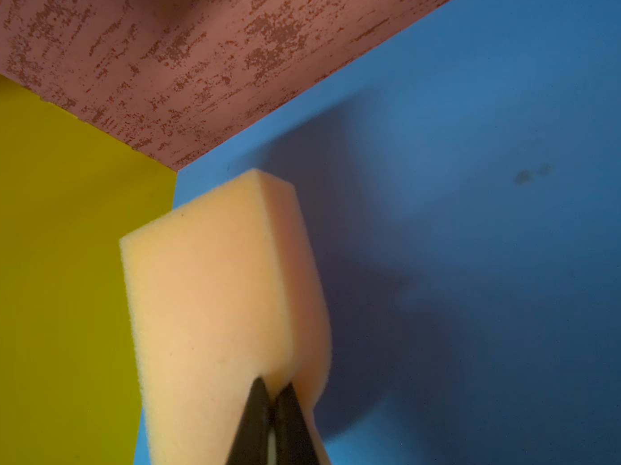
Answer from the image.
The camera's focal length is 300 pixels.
from the fingertips, is the blue board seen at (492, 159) under 8 in away
Write 1 for yes and 0 for no. 1
